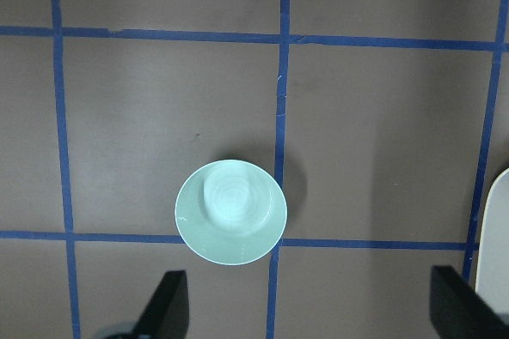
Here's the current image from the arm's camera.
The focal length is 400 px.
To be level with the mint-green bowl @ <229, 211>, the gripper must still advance 300 millimetres.
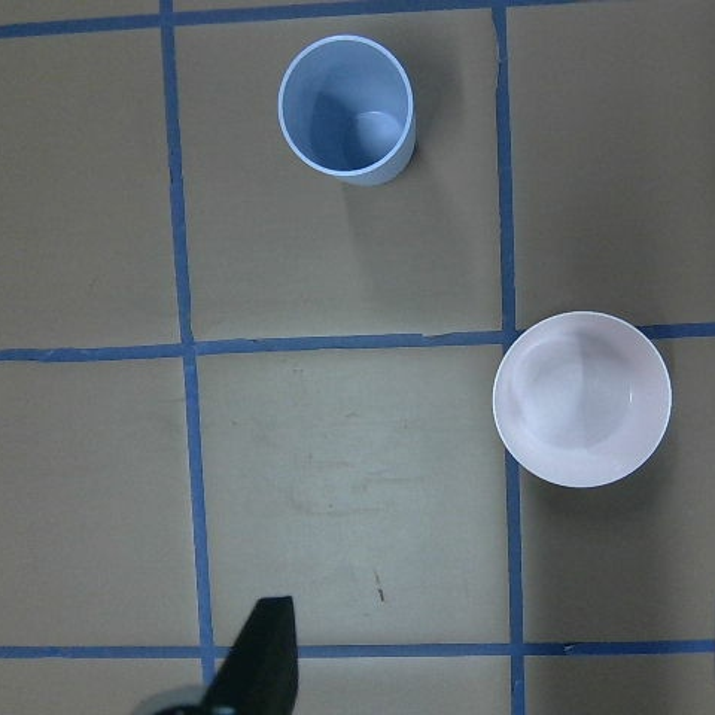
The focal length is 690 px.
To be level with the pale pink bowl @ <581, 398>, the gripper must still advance 340 millimetres.
